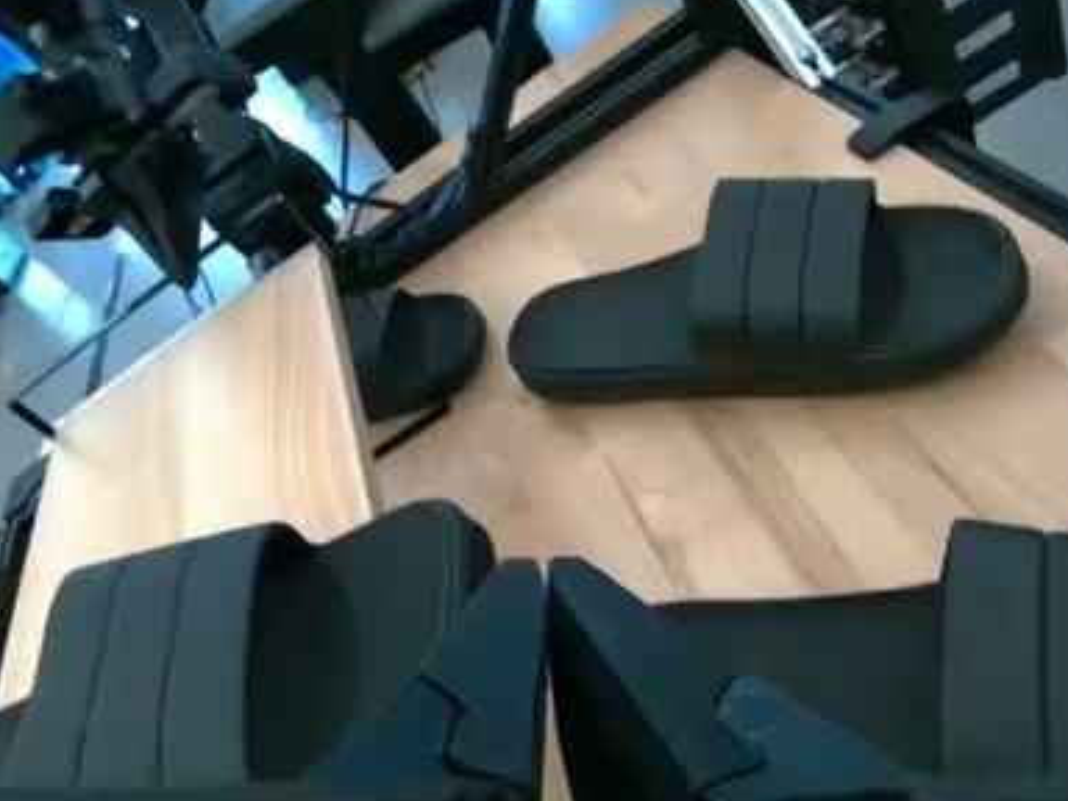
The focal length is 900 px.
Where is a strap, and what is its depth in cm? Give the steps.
Location: (780, 262)
Edges: (693, 275), (860, 275)
Apparent size = 860 - 693 = 167 px
Actual size ~ 7.2 cm
Depth = focal length * actual size / apparent size = 900 * 7.2 / 167 = 38.8 cm
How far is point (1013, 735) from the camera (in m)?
0.23
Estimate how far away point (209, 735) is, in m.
0.22
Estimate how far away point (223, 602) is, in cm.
25.0
